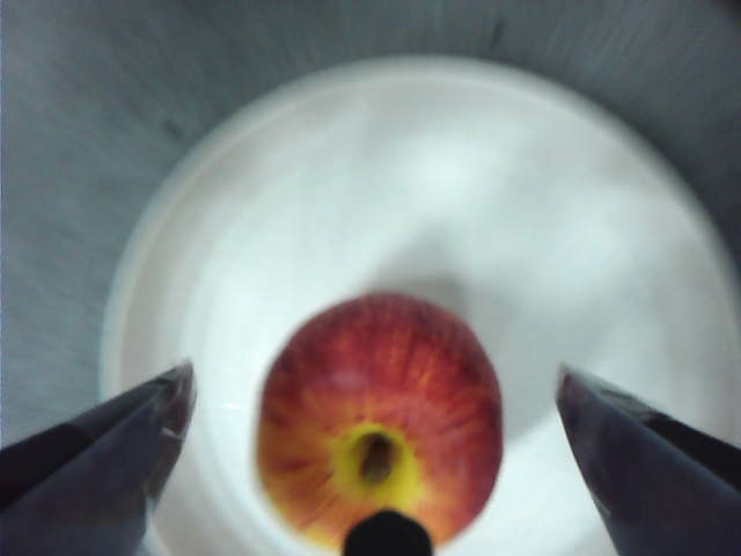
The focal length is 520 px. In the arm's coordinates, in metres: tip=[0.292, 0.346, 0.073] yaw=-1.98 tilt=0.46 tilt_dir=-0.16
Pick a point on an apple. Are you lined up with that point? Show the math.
Apple: pixel (380, 433)
Where the gripper would land: (379, 377)
Offset right in the image ≈ 0.001 m
Offset up in the image ≈ -0.013 m
Image right, in the arm's axes = (cos(yaw), sin(yaw)) = (cos(-1.98), sin(-1.98)) = (-0.398, -0.917)
Image up, in the arm's axes = (-sin(yaw), cos(yaw)) = (0.917, -0.398)
Move = offset right · image right + offset up · image up = 0.001 · (-0.398, -0.917) + (-0.013) · (0.917, -0.398) = (-0.012, 0.004) m
Goal = tip + move = (0.292, 0.346) + (-0.012, 0.004) = (0.280, 0.350) m
Distance to move = √((-0.012)² + 0.004²) = 0.013 m
Lined up (within 0.02 m)? 0.013 < 0.02, so yes
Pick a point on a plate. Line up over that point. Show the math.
Plate: pixel (463, 207)
Where the gripper would land: (379, 377)
Offset right in the image ≈ 0.023 m
Offset up in the image ≈ 0.052 m
Image right, in the arm's axes = (cos(yaw), sin(yaw)) = (cos(-1.98), sin(-1.98)) = (-0.398, -0.917)
Image up, in the arm's axes = (-sin(yaw), cos(yaw)) = (0.917, -0.398)
Move = offset right · image right + offset up · image up = 0.023 · (-0.398, -0.917) + 0.052 · (0.917, -0.398) = (0.039, -0.042) m
Goal = tip + move = (0.292, 0.346) + (0.039, -0.042) = (0.331, 0.304) m
Distance to move = √(0.039² + (-0.042)²) = 0.057 m
Lined up to begin with (within 0.02 m)? 0.057 ≥ 0.02, so no
